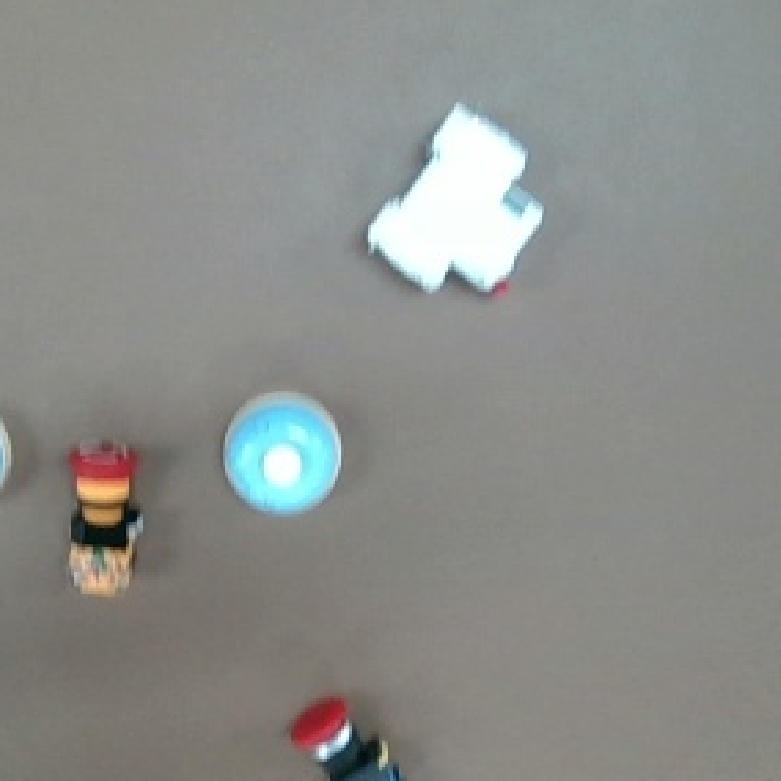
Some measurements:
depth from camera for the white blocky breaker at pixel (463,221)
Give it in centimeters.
The white blocky breaker at pixel (463,221) sits about 52.3 centimeters away.
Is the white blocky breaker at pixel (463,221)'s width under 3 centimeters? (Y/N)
N
